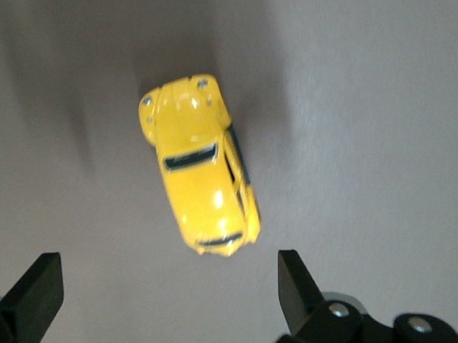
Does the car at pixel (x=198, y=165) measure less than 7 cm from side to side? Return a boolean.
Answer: True
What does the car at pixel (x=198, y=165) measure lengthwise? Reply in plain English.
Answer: The longest side of the car at pixel (x=198, y=165) is approximately 9.8 cm.
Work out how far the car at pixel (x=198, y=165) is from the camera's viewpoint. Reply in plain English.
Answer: The car at pixel (x=198, y=165) sits 18.4 cm from the camera.
